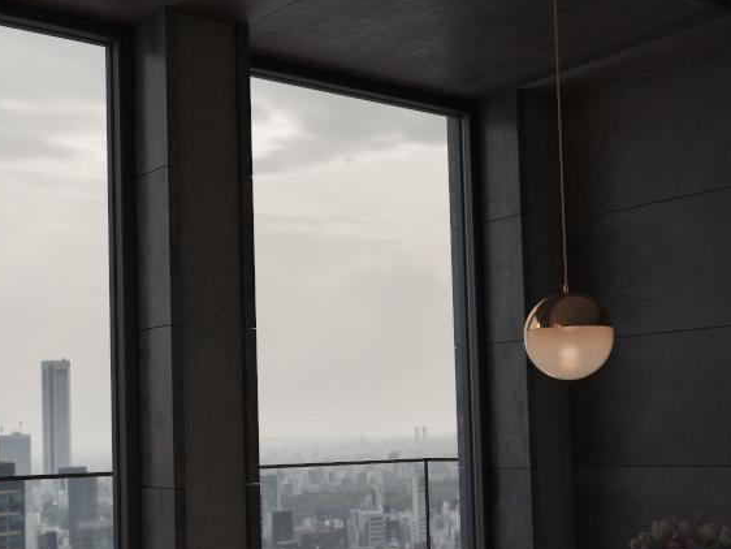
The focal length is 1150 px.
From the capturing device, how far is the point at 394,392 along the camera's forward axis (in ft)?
17.3

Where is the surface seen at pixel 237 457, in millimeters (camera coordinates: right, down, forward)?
(-491, 700, 4351)

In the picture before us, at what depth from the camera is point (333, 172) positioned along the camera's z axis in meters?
5.19

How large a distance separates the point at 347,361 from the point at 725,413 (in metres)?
1.64

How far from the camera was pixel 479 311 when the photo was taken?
5.62 meters

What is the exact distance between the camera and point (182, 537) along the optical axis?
4.12 meters

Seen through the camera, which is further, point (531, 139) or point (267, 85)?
point (531, 139)

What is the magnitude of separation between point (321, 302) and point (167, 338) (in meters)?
1.00

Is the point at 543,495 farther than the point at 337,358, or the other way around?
the point at 543,495

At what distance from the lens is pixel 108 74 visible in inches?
178

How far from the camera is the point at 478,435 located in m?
5.53

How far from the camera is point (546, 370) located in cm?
311

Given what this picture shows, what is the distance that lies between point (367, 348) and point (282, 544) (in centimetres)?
98

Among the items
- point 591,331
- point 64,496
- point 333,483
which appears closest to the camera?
point 591,331

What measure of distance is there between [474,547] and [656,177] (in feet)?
6.30

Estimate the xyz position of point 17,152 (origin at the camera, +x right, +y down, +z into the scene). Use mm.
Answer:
(-1280, -446, 4229)

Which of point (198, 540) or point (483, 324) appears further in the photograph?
point (483, 324)

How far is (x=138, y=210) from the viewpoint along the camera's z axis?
4.45 m

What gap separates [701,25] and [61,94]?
2.58 m

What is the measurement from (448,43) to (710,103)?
1.20 meters

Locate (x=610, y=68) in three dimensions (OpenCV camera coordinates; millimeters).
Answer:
(1107, -926, 5348)

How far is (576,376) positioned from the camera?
3.10 meters

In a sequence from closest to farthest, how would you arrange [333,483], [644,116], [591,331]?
[591,331] < [333,483] < [644,116]
